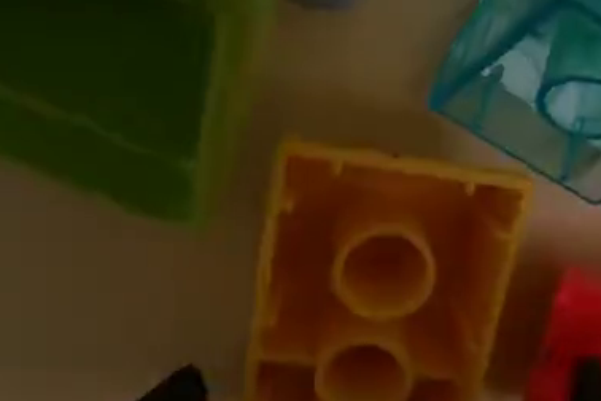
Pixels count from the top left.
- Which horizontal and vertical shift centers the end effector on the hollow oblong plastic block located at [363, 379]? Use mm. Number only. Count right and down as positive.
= -4, -11
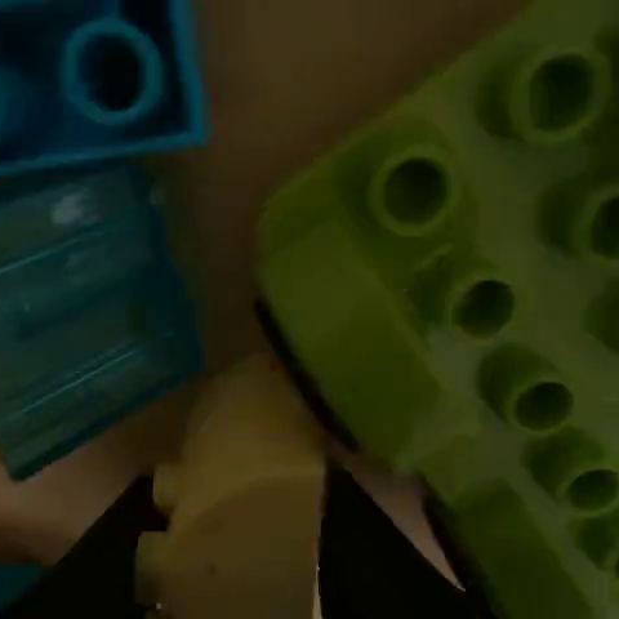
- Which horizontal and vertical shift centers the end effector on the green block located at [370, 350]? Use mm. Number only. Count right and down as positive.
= 14, -45
